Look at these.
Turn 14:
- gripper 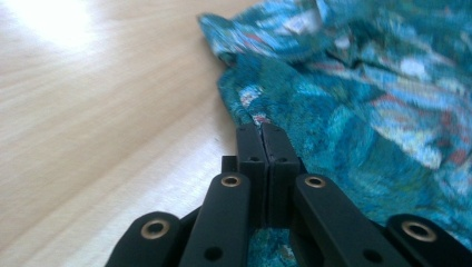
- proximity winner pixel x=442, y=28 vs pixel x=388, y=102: pixel x=388, y=102
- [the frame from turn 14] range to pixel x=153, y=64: 16.3 centimetres
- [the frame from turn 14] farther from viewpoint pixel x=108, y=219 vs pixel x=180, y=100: pixel x=180, y=100
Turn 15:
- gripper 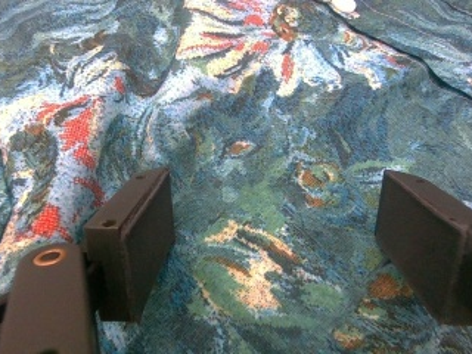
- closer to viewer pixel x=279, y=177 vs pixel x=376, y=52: pixel x=279, y=177
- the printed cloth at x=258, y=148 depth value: 12.3 centimetres
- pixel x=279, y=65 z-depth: 14.4 centimetres
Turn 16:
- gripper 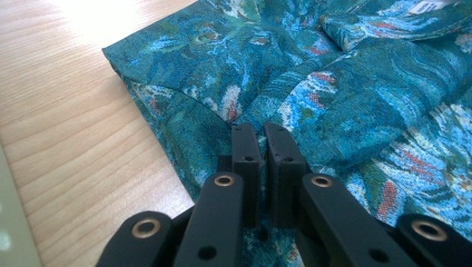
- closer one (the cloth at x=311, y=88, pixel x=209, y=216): pixel x=209, y=216
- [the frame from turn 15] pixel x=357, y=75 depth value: 14.2 centimetres
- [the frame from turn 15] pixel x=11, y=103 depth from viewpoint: 13.0 centimetres
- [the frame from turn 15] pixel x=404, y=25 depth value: 16.0 centimetres
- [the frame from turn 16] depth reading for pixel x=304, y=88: 11.7 centimetres
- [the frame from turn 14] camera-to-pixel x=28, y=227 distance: 10.6 centimetres
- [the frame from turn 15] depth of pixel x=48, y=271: 6.0 centimetres
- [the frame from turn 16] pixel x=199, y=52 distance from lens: 13.3 centimetres
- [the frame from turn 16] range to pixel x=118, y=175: 11.6 centimetres
